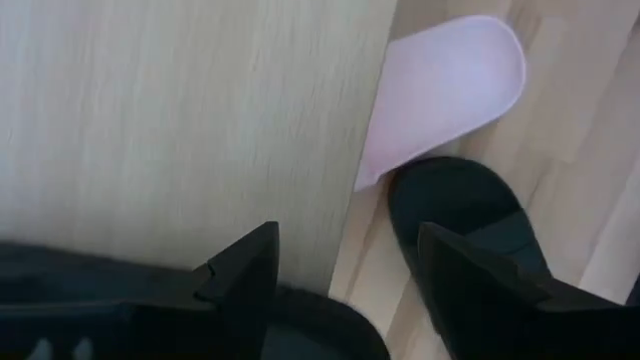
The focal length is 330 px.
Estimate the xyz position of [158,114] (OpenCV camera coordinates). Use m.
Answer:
(-0.061, -0.025, 0.123)

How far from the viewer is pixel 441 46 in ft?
0.77

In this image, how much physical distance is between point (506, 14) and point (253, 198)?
247 mm

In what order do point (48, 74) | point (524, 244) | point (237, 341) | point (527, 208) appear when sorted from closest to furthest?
point (237, 341) < point (48, 74) < point (524, 244) < point (527, 208)

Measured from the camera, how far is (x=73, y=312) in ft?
0.12

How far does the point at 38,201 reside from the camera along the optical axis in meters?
0.13

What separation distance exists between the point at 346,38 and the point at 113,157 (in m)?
0.10

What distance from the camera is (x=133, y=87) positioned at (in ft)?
0.40

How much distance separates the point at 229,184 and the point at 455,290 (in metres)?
0.09

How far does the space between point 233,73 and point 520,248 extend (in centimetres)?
21.9

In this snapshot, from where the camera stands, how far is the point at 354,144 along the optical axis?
0.12 m

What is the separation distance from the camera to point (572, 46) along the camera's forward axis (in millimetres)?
247

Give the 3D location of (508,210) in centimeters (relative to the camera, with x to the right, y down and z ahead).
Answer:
(13.7, 2.2, 23.3)

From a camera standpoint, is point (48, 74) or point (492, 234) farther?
point (492, 234)

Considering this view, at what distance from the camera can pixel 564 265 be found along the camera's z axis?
27.2 centimetres

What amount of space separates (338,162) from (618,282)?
305 millimetres

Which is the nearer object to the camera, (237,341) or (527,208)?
(237,341)

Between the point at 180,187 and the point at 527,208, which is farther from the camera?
the point at 527,208

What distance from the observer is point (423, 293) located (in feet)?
0.86

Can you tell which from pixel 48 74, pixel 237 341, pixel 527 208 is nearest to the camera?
pixel 237 341

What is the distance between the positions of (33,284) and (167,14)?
10.8 centimetres

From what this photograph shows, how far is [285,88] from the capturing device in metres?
0.12

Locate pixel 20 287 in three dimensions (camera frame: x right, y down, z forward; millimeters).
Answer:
(-105, 38, 113)
